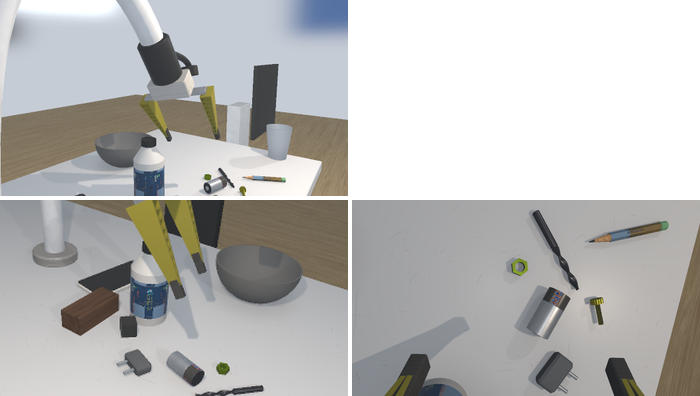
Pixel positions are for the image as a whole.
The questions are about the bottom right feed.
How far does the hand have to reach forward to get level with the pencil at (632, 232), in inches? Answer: Roughly 6.6 inches.
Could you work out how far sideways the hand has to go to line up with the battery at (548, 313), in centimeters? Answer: 2.8 centimeters right, roughly.
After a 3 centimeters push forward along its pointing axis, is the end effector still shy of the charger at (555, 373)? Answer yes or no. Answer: Yes.
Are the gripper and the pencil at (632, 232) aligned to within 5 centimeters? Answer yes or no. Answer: No.
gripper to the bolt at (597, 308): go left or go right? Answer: The answer is right.
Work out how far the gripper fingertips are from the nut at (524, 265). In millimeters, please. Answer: My estimate: 131 millimeters.
